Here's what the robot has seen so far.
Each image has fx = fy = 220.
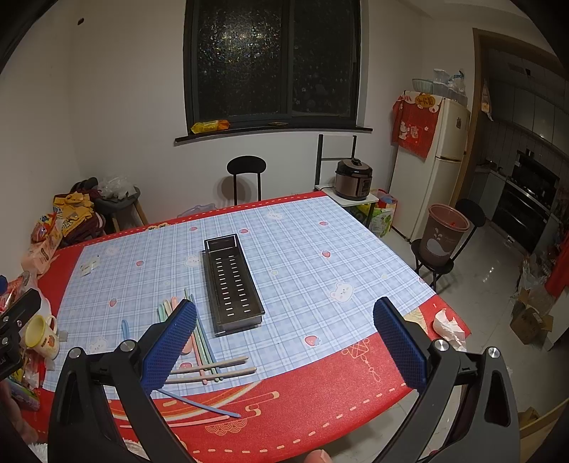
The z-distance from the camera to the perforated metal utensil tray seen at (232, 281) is 0.52 meters.
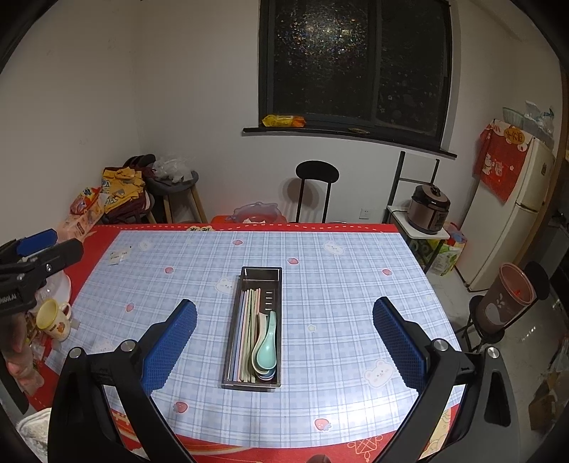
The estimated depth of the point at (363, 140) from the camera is 1.24 meters.
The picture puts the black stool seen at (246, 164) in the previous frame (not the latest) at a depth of 1.30 meters.
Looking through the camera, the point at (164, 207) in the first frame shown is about 1.40 meters away.
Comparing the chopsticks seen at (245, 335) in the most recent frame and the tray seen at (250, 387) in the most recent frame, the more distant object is the chopsticks.
